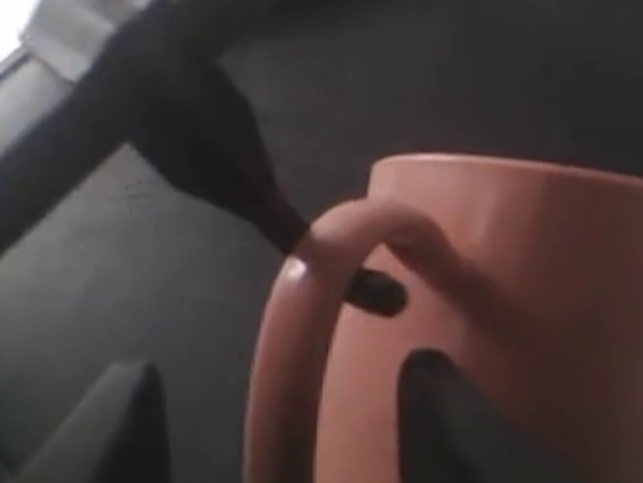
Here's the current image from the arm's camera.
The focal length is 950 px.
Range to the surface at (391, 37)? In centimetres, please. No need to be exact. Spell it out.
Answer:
Thirty-two centimetres.
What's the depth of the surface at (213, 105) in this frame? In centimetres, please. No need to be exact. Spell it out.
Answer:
Eleven centimetres.
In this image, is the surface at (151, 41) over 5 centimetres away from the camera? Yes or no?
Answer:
Yes.
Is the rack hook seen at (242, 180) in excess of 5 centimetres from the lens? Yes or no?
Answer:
Yes.
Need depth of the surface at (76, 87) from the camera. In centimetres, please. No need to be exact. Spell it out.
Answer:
Ten centimetres.
